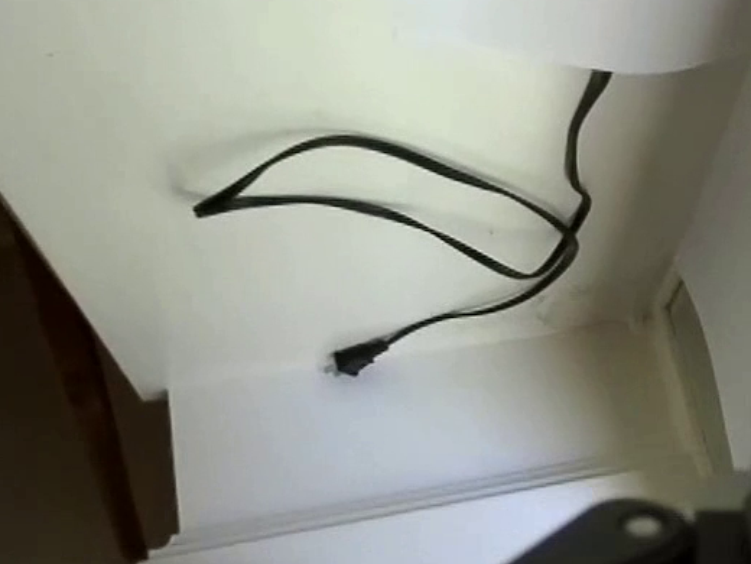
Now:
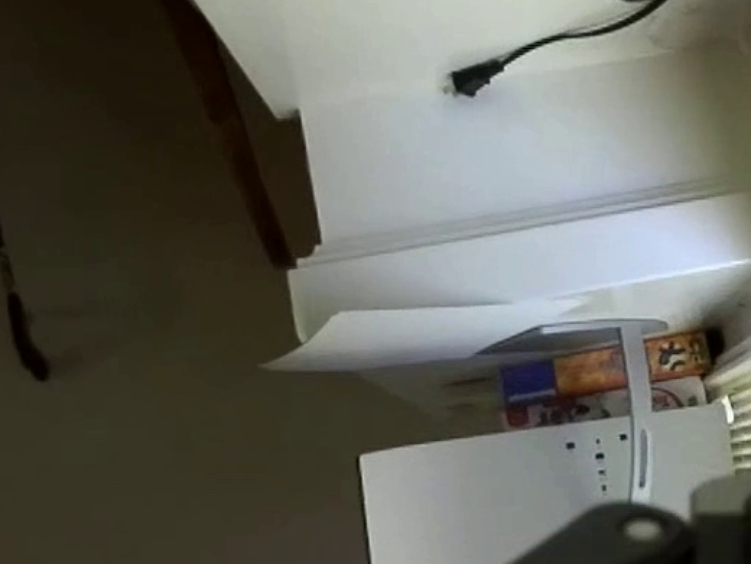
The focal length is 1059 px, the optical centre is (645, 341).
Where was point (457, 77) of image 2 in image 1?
[339, 356]
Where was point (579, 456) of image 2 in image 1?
out of view
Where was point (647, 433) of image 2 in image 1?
out of view
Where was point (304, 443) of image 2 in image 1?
out of view
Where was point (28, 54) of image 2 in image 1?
out of view
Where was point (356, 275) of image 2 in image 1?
out of view
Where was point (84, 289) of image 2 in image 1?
out of view
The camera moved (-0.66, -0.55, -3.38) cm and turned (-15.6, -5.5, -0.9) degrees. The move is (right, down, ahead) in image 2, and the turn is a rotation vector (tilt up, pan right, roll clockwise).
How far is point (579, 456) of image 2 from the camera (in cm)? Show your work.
Same point in image 1: out of view, so can't triangulate
Estimated depth ≈ 105.6 cm
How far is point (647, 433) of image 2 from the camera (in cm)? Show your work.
Same point in image 1: out of view, so can't triangulate
Estimated depth ≈ 108.8 cm
